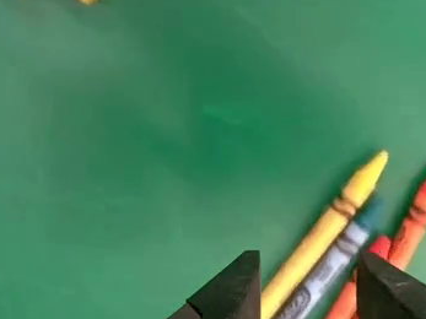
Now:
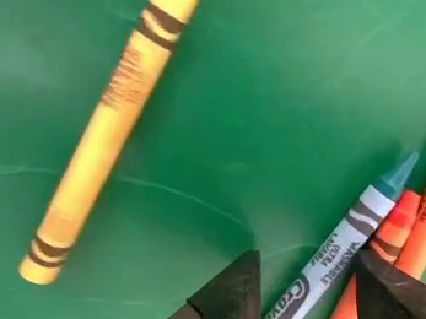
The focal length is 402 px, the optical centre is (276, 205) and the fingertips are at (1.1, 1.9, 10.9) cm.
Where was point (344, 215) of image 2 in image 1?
[334, 242]
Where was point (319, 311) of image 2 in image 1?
[314, 317]
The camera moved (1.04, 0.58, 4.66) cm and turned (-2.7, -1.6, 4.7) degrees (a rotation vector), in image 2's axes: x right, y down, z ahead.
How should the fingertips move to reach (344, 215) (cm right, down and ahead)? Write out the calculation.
In image 1: (334, 242)
Lens distortion: small
Corrected for the turn = (334, 242) rotated by (2.7, 1.6, -4.7) degrees = (347, 218)
Shift in x = 347 − 344 = 3 px, too small to triangulate
Estimated depth ≈ 11.3 cm
Right of the camera = (x − centre x) × depth ÷ focal length = (344 − 276) × 11.3 ÷ 402 = 1.9 cm
Down from the camera = (y − centre y) × depth ÷ focal length = (215 − 205) × 11.3 ÷ 402 = 0.3 cm
From the fingertips = (right, down, depth) − fingertips = (1.9, 0.3, 11.3) − (1.1, 1.9, 10.9) = (0.8, -1.6, 0.4) cm
Between the fingers? maybe
